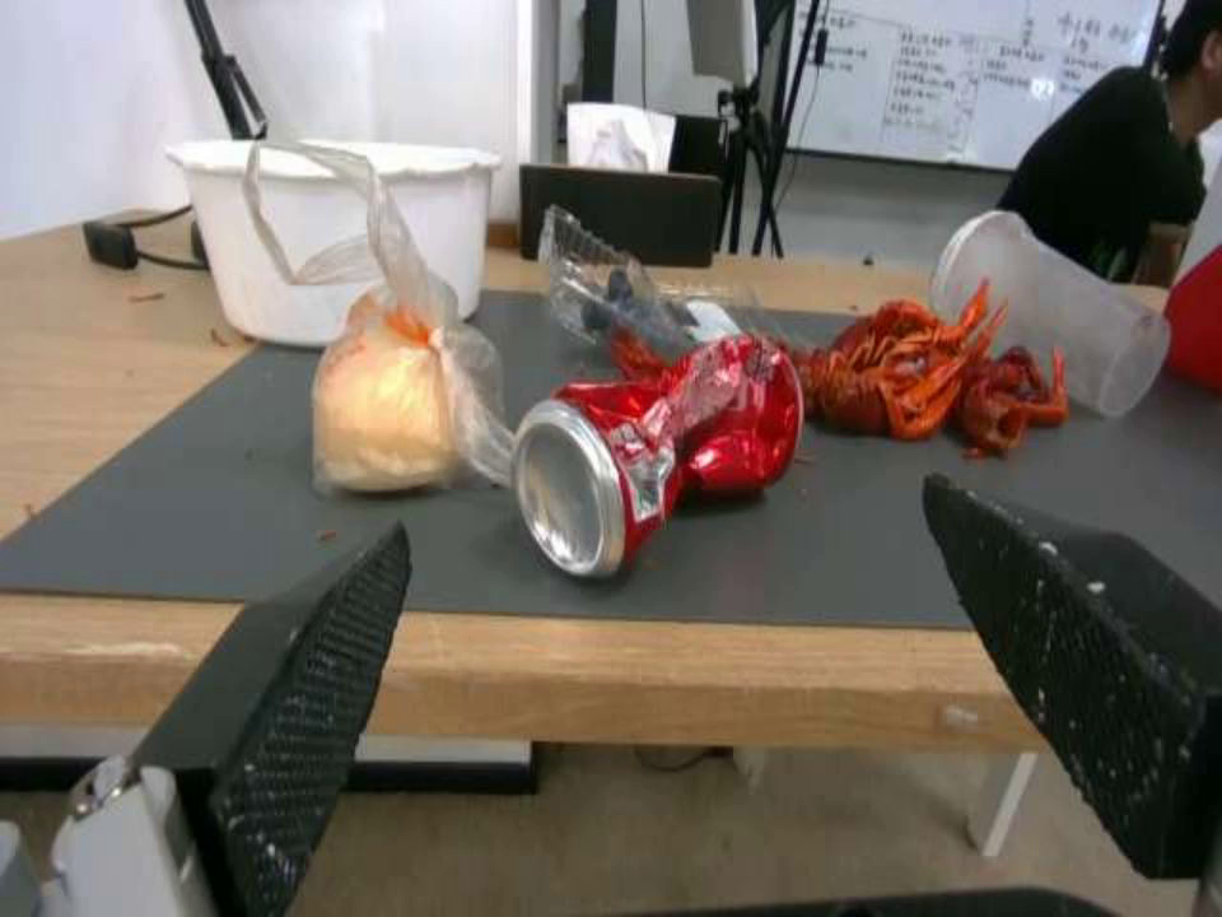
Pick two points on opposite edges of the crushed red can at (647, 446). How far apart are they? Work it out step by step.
Physical size ≈ 13.2 cm
Opposite edges: (524, 516), (791, 365)
Size in pixels = √((791 - 524)² + (516 - 365)²) = 307 px
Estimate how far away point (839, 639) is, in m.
0.231
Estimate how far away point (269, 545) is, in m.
0.248
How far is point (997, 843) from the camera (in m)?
1.131
